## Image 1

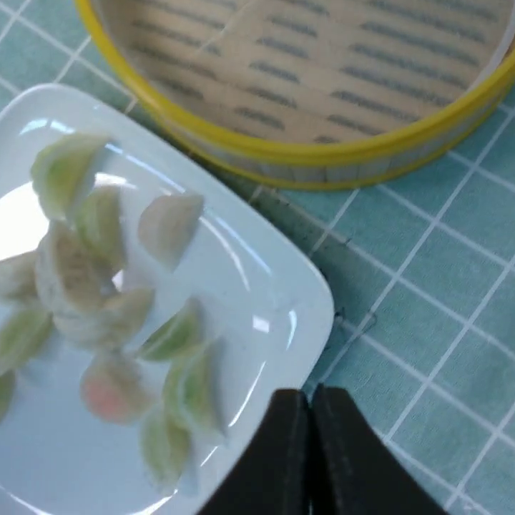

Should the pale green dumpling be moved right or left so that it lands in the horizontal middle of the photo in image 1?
Right
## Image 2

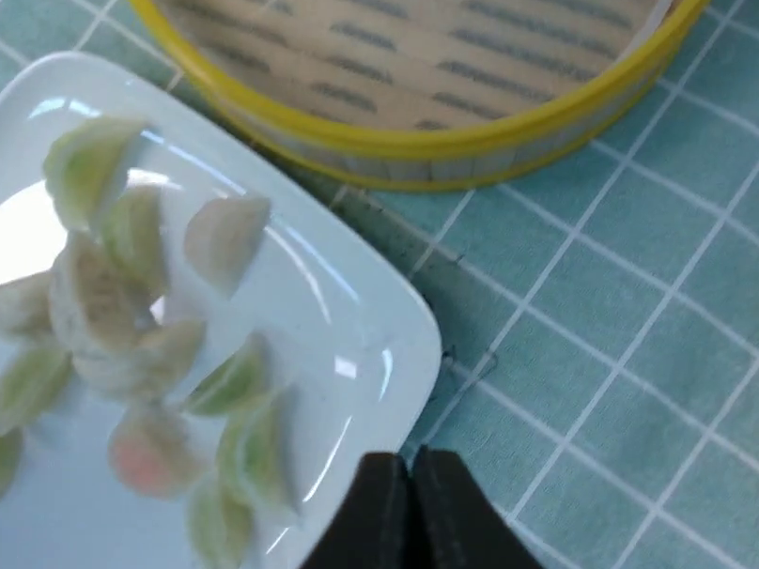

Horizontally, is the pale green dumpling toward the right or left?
Left
